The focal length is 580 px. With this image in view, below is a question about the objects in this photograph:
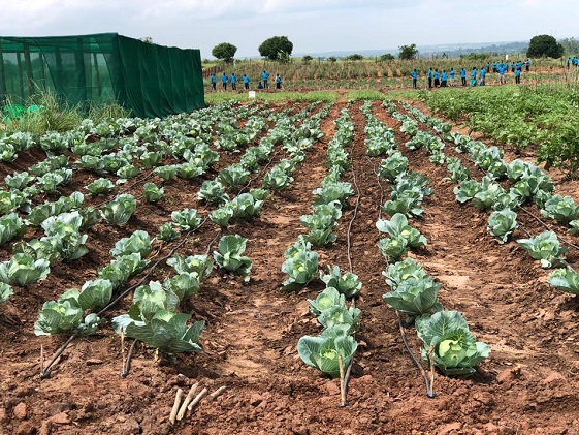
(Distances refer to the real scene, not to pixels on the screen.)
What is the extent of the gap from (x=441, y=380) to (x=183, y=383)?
142 centimetres

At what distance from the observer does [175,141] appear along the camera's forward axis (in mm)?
11979

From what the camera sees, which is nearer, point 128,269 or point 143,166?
point 128,269

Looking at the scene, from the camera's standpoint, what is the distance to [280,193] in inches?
363

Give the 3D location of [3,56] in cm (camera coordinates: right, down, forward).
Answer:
(-804, -453, 1629)

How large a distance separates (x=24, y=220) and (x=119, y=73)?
12.1 m

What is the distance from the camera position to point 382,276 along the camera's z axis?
5.22 meters

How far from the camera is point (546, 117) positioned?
38.8 feet

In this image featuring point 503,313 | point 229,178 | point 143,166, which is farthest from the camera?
point 143,166

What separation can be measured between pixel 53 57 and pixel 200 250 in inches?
515

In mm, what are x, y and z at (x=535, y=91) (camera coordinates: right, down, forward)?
(9833, -5041, 22958)

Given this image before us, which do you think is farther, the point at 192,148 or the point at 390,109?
the point at 390,109

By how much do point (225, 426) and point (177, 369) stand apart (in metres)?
0.68

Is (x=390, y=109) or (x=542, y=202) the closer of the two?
(x=542, y=202)

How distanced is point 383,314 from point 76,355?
2.18 metres

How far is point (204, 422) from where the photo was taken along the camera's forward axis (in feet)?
9.22

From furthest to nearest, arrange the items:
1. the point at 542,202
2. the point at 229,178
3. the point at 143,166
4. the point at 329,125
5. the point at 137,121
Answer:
the point at 329,125 > the point at 137,121 > the point at 143,166 > the point at 229,178 > the point at 542,202

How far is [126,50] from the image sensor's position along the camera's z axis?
18.1m

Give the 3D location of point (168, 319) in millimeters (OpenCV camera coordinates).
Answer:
(-706, 598, 3379)

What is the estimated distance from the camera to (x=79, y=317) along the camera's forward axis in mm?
3761

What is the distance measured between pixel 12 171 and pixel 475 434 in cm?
886

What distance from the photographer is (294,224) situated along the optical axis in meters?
7.53

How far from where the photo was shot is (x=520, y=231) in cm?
629
